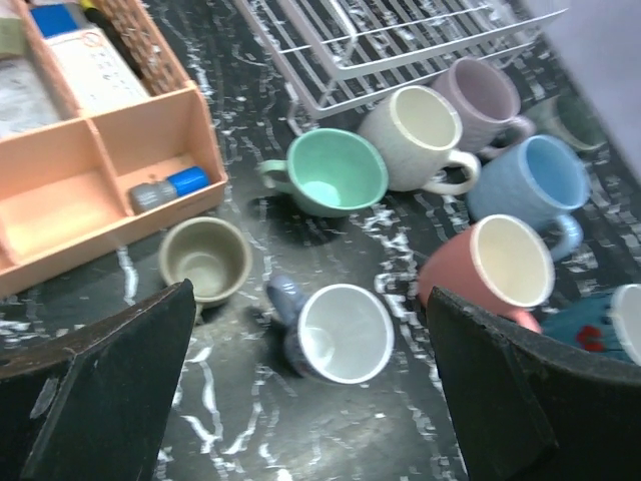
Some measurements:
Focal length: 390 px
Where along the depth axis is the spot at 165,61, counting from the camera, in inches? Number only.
12.7
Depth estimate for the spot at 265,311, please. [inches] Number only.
13.7
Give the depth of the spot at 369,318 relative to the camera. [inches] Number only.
11.6
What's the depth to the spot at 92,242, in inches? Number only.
11.4
